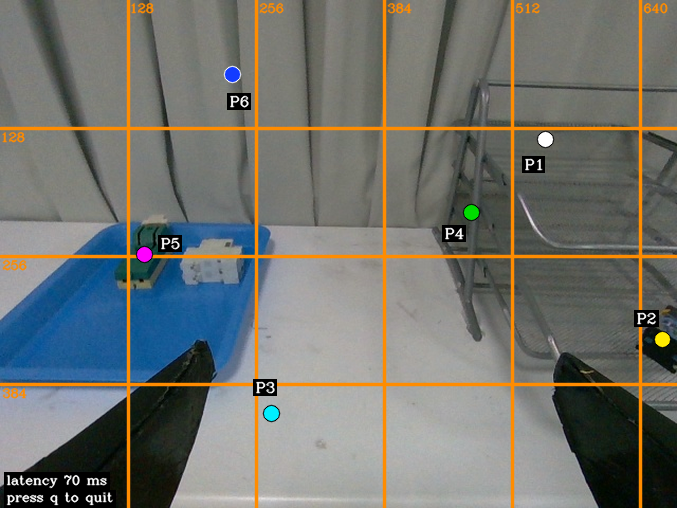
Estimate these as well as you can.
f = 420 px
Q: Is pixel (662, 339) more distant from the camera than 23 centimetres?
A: yes
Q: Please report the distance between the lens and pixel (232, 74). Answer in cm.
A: 59.0
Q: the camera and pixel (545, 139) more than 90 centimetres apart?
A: no
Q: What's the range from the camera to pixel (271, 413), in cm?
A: 40.0
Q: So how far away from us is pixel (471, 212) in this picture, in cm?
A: 51.0
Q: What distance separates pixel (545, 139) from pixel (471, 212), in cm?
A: 23.9
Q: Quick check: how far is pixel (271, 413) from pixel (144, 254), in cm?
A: 32.0
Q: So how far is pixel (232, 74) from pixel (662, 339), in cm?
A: 58.4
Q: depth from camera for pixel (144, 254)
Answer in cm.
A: 58.9
